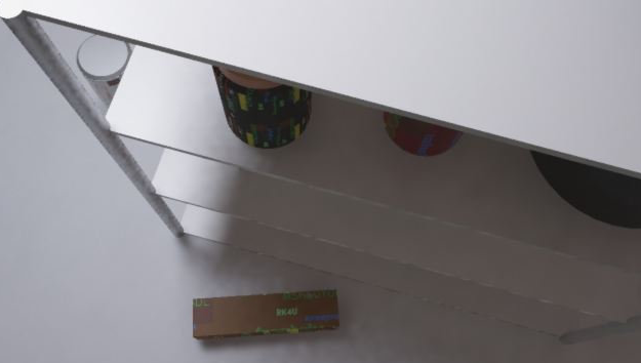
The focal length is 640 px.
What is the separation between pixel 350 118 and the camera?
1.694 ft

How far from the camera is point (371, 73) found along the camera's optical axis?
343mm

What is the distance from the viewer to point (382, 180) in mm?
500

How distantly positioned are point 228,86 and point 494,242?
0.365 meters

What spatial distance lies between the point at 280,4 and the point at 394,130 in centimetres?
16.8

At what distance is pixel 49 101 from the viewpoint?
884 mm

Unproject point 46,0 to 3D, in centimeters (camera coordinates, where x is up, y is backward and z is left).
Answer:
(9.9, -35.1, 14.9)

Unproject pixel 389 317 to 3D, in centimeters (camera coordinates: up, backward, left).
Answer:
(-17.1, -80.4, -8.7)

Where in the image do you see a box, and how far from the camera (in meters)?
(265, 314), 0.764 meters

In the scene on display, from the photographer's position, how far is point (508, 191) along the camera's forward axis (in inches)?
19.71

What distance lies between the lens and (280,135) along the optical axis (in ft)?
1.573

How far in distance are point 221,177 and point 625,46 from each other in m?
0.428

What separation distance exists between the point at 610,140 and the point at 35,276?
71.1 cm

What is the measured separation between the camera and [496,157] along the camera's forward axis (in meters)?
0.509

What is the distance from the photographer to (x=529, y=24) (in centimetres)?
35.5
